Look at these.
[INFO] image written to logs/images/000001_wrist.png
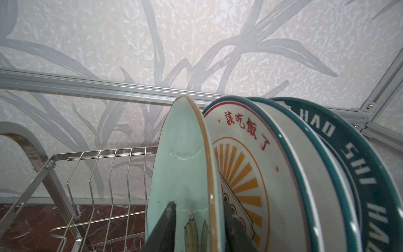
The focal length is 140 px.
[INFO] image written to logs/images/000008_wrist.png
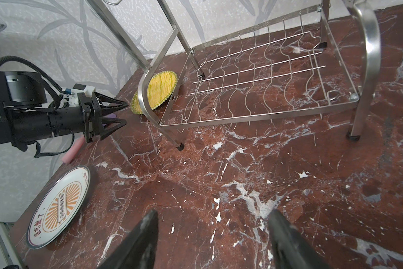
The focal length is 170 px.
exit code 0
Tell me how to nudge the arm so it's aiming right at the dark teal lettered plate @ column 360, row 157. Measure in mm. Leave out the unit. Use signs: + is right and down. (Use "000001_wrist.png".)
121, -23
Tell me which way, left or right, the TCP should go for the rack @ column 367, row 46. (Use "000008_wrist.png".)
right
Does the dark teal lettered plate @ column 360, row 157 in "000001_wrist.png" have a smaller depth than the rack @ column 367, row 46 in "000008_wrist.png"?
Yes.
